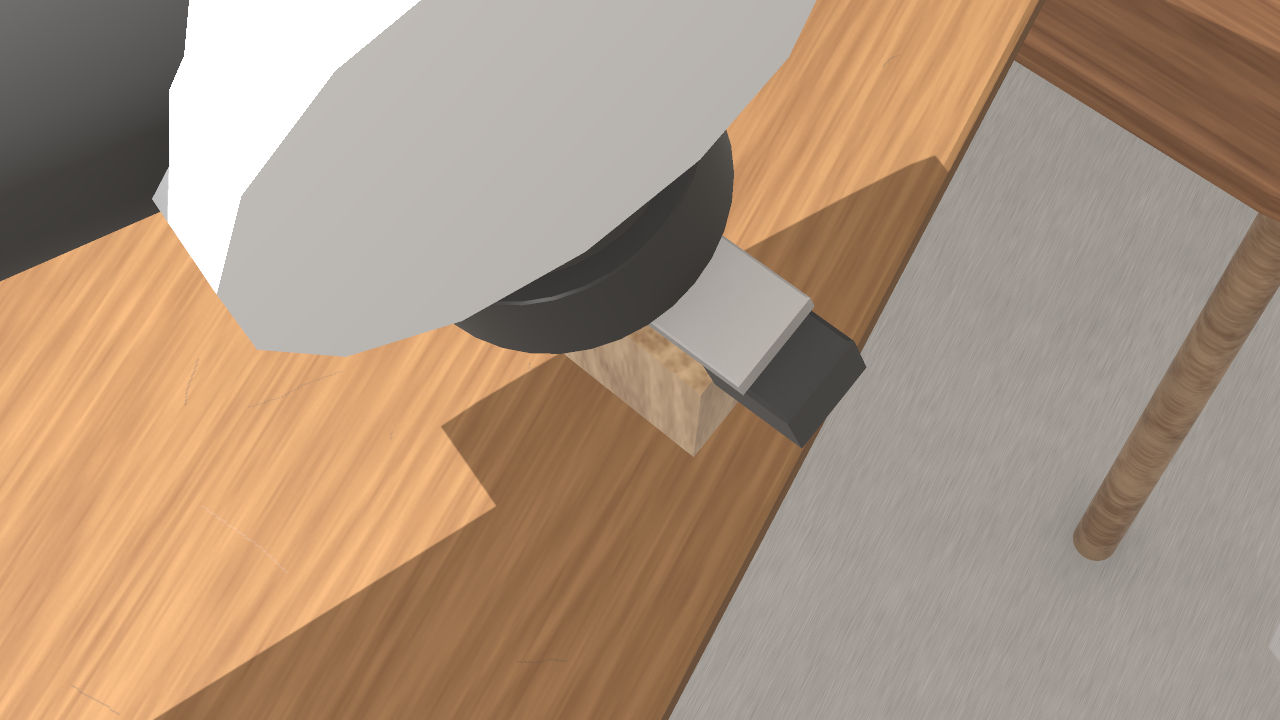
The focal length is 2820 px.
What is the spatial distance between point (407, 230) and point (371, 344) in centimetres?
3.0

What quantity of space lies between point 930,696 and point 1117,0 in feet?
1.647

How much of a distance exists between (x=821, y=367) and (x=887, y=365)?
1.290 metres

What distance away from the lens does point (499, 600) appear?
0.728 metres

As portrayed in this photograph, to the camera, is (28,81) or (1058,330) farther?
(1058,330)

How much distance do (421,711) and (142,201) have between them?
352 millimetres

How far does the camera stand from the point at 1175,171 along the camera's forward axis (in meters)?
1.889

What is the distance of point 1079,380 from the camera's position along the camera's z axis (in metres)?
1.813

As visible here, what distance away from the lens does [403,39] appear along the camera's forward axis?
0.348 meters

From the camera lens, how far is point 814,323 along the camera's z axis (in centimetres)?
52.5

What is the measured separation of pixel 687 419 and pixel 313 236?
23.4cm

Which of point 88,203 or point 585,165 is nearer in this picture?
point 88,203

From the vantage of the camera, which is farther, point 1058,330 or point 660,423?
point 1058,330

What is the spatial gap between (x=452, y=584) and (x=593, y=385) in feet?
0.226

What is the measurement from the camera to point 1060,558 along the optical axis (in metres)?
1.757

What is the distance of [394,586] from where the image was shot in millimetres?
727

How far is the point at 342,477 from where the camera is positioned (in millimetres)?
739

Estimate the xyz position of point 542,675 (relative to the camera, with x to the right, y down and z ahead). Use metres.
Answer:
(-0.025, 0.081, 0.720)

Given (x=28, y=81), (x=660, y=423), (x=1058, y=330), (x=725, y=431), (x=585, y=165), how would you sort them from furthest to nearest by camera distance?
1. (x=1058, y=330)
2. (x=725, y=431)
3. (x=660, y=423)
4. (x=585, y=165)
5. (x=28, y=81)

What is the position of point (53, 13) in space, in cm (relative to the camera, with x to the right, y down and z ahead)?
(-7.2, -4.3, 34.7)

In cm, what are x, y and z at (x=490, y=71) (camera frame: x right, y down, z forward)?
(-2.0, -3.8, 36.9)

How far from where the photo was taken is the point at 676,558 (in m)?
0.737

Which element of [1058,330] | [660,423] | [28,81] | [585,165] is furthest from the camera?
[1058,330]
